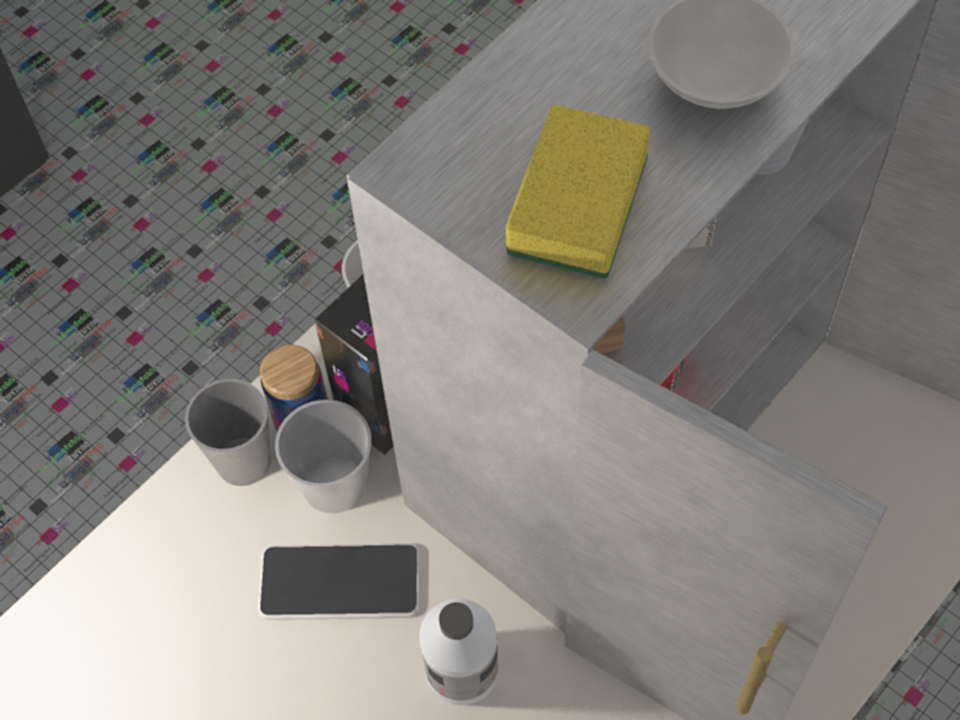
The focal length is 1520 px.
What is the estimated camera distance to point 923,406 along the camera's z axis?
5.105ft

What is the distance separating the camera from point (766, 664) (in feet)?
3.573

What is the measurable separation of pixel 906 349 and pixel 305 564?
0.636 meters

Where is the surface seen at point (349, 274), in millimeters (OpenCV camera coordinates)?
(-133, -87, 1545)

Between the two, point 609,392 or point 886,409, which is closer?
point 609,392

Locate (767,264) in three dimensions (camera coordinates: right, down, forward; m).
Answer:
(0.230, -0.076, 1.216)

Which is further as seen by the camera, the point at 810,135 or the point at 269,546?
the point at 269,546

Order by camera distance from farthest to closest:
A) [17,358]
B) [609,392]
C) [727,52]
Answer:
[17,358]
[727,52]
[609,392]

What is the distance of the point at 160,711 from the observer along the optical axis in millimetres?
1421

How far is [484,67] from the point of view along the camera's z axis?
3.586 feet

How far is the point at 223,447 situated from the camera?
1.550 meters

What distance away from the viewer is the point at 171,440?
2583 millimetres

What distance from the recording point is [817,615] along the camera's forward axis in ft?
3.474

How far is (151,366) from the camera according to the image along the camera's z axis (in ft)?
8.716

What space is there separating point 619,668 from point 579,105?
56.6 centimetres

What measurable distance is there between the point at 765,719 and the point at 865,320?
0.446 meters

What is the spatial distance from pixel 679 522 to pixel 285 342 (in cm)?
168.0
